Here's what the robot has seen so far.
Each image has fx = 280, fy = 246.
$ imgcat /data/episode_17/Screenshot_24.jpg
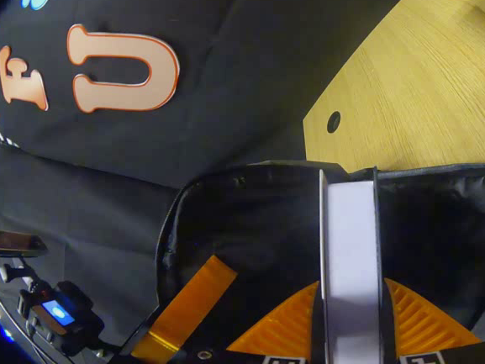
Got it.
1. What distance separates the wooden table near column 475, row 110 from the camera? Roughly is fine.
Maybe 22 centimetres.
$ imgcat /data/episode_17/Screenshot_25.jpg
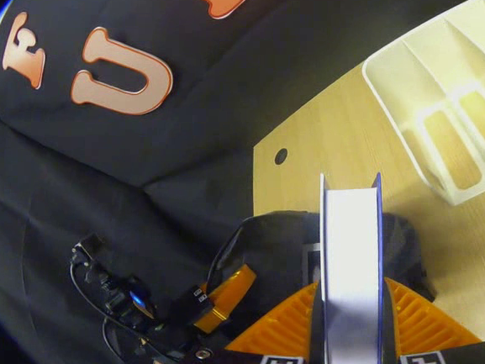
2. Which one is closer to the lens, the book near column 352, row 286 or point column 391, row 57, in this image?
The book near column 352, row 286 is in front.
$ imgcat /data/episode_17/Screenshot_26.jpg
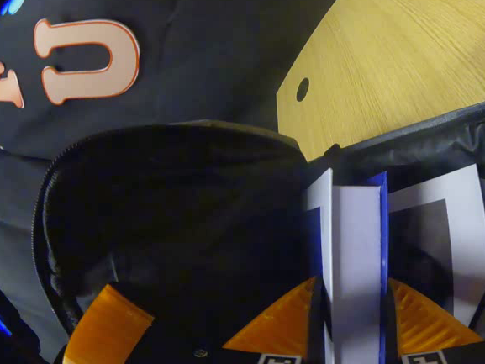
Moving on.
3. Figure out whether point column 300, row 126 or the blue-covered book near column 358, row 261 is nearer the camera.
The blue-covered book near column 358, row 261 is nearer.
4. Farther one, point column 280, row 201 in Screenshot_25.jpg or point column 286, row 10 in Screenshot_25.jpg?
I think point column 280, row 201 in Screenshot_25.jpg.
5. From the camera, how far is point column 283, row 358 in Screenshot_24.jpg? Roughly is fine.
Its depth is about 7 centimetres.
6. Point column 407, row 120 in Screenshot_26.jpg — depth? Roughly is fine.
Roughly 23 centimetres.
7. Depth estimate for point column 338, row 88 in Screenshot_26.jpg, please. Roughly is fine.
That's 38 centimetres.
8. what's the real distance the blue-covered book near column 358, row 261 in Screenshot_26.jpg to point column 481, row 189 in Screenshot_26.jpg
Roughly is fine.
About 10 centimetres, straight-line.
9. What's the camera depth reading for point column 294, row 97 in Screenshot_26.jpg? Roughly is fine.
Roughly 57 centimetres.
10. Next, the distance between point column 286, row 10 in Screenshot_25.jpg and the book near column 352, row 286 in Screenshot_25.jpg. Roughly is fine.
That's roughly 61 centimetres.
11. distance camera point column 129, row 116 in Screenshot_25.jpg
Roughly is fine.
Depth: 78 centimetres.
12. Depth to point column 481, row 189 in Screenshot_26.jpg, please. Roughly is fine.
Its depth is about 12 centimetres.
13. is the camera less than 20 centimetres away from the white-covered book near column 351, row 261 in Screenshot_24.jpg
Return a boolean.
true
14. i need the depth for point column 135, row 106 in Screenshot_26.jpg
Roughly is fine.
Around 70 centimetres.
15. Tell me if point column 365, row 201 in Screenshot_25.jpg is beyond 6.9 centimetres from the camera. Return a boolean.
true
